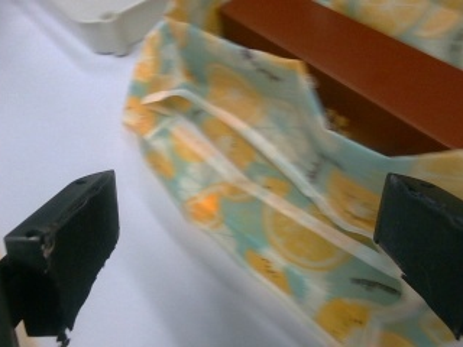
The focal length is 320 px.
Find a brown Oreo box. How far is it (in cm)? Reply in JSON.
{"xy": [418, 109], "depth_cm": 16.2}
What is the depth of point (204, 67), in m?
0.205
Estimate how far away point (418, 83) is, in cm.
17.1
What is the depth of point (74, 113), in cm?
26.5
